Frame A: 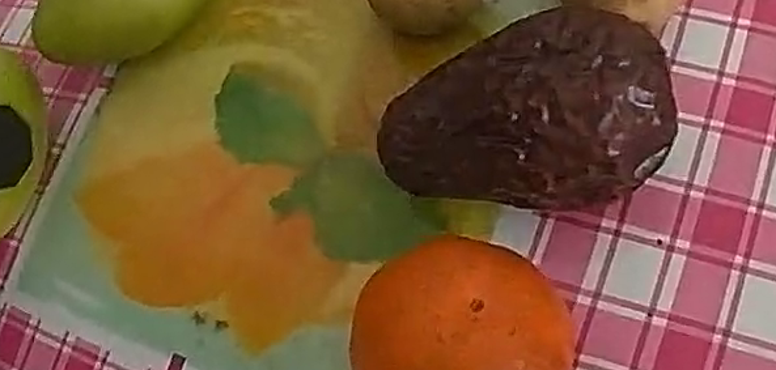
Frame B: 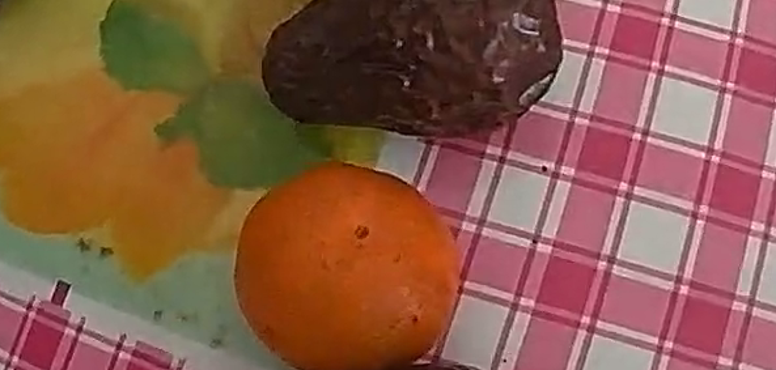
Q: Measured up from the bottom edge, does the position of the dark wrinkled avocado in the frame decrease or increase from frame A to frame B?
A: increase
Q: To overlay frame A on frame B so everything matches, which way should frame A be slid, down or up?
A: up
